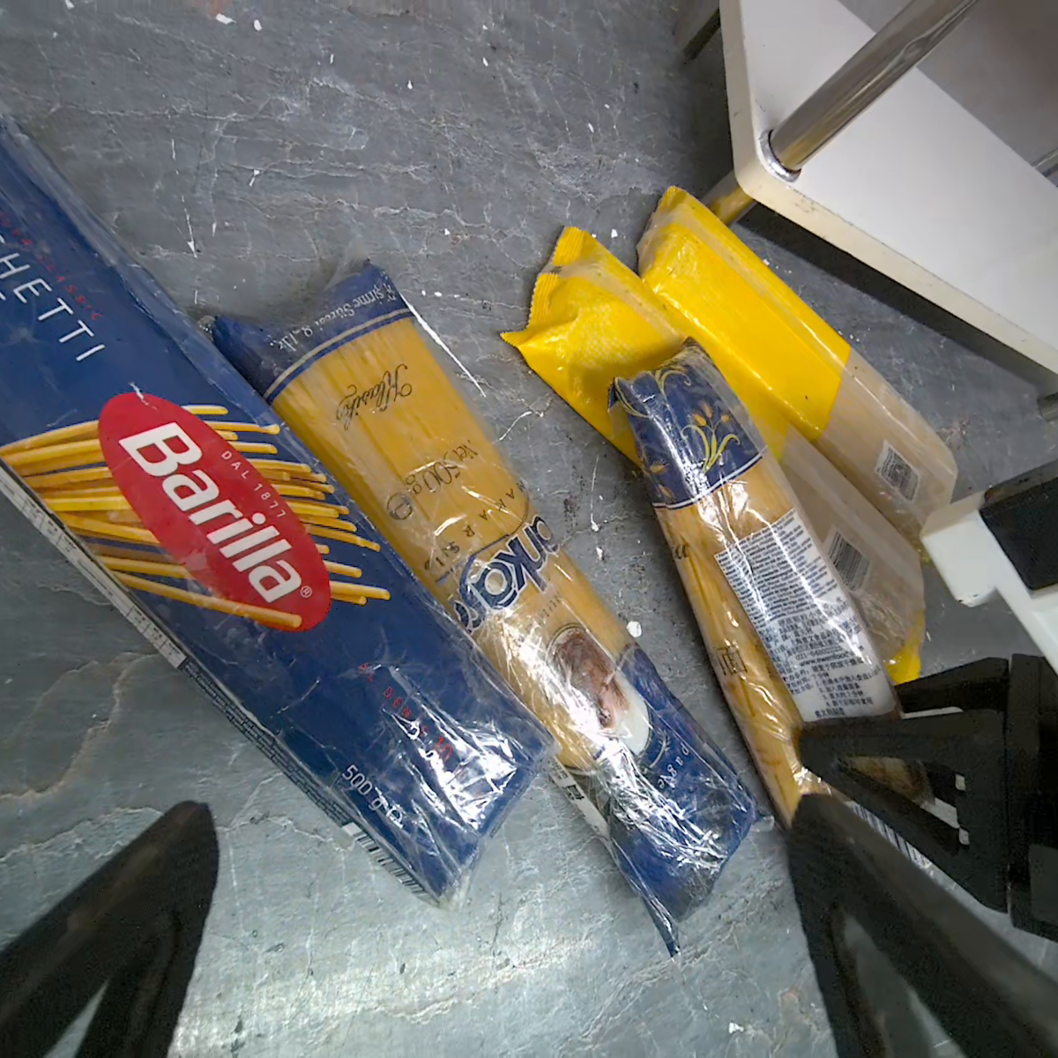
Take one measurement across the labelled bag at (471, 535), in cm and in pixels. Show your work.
Real span ≈ 25.4 cm
Edges: (305, 314), (722, 868)
Span in the image = √((722 - 305)² + (868 - 314)²) = 693 px
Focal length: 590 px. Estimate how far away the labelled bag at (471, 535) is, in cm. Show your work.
Depth = focal length · real span / span in the image = 590 · 25.4 / 693 = 21.6 cm
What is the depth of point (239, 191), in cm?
24.8
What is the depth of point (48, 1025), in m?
0.06
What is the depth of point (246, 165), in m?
0.25
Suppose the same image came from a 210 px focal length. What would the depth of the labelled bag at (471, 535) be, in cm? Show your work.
Depth = focal length · real span / span in the image = 210 · 25.4 / 693 = 7.7 cm
